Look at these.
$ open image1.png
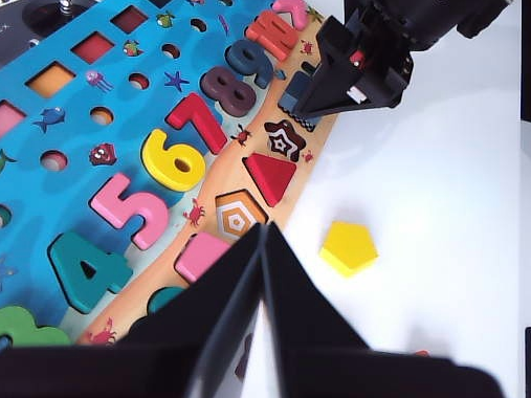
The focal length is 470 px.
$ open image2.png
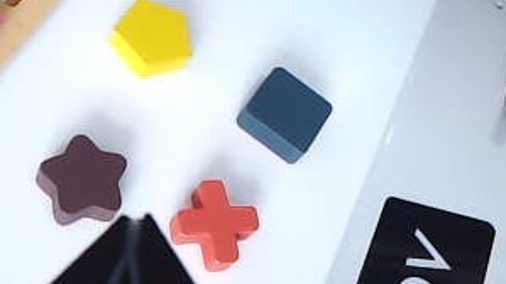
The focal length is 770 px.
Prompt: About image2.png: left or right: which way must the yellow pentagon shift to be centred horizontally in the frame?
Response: Right.

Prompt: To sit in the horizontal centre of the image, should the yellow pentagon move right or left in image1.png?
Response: Left.

